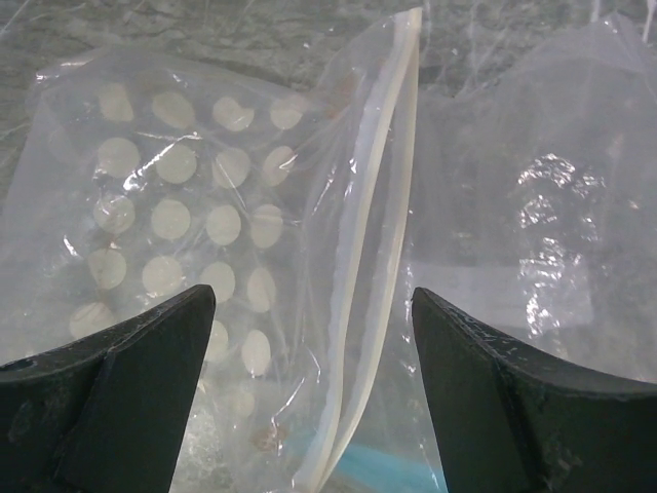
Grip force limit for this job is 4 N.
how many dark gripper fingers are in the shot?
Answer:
two fingers
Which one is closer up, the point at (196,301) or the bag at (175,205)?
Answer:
point at (196,301)
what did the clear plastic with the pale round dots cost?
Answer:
Can't tell the price of that plastic from a photo.
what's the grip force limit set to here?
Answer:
The grip force limit is 4 N.
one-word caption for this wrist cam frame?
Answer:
Plastic
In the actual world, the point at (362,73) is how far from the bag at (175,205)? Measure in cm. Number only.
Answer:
17.0
